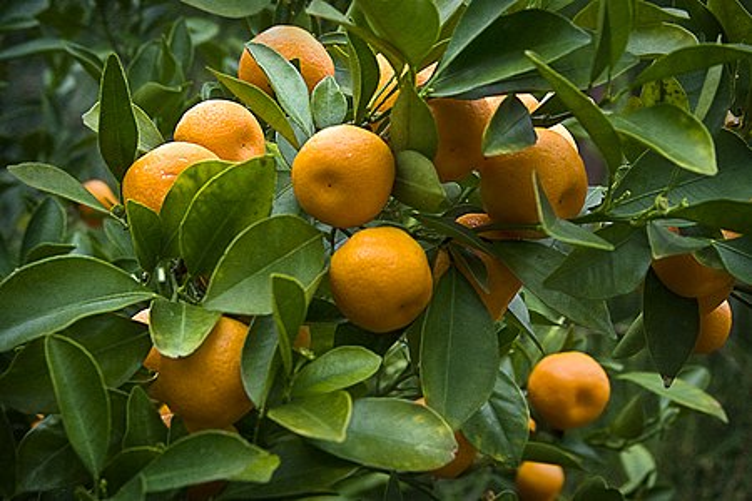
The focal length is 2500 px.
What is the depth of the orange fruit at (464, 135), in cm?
97.5
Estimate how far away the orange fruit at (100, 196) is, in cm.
151.4
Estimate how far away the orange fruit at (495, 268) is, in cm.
100.5
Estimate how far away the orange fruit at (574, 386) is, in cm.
123.0
